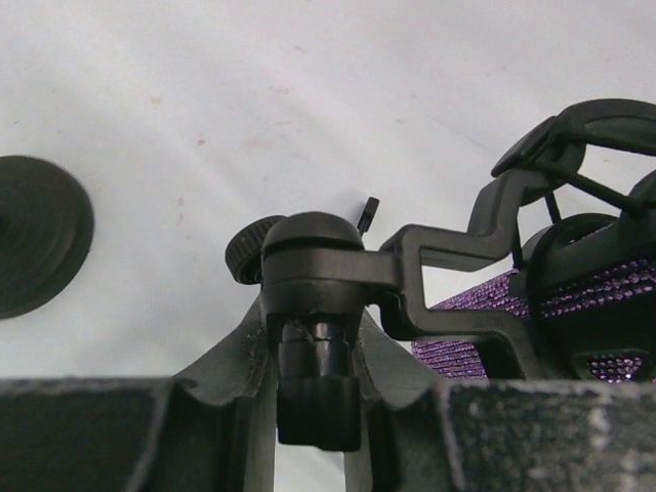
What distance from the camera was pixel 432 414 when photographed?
4.1cm

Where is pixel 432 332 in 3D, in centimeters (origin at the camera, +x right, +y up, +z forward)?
(2.4, -2.0, 10.2)

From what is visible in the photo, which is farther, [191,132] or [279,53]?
[279,53]

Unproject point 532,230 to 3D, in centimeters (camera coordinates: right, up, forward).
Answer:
(12.9, 1.0, 28.0)

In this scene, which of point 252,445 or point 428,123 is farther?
point 428,123

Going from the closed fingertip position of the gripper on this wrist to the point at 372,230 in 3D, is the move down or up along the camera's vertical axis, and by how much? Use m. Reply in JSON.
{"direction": "up", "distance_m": 0.029}

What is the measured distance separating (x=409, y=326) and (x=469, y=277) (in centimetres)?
18.2

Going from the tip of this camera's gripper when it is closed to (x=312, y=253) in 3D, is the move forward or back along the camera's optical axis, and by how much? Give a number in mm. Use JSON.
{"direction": "back", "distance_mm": 50}

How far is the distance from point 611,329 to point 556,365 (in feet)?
0.067

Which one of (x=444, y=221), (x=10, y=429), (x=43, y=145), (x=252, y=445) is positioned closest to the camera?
(x=10, y=429)

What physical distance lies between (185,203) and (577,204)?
0.255m

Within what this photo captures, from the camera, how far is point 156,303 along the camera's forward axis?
0.268m

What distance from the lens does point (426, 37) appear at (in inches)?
13.19

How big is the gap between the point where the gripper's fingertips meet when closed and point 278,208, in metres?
0.149

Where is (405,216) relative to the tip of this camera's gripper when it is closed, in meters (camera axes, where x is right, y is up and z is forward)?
(0.054, 0.038, 0.136)

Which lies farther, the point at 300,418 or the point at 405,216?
the point at 405,216

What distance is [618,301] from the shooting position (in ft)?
0.346

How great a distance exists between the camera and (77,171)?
0.982 feet

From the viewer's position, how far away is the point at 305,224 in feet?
0.348

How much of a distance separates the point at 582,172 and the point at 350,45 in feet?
0.617

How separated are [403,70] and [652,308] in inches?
10.61

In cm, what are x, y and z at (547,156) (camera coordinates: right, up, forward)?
(5.9, 2.4, 11.9)

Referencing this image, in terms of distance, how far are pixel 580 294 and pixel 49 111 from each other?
35.5cm

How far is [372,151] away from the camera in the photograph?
0.302 meters

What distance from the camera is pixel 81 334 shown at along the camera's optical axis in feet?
0.858

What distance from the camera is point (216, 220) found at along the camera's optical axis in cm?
28.6

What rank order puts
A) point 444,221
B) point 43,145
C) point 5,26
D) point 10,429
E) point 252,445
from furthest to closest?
point 5,26 > point 43,145 > point 444,221 > point 252,445 > point 10,429
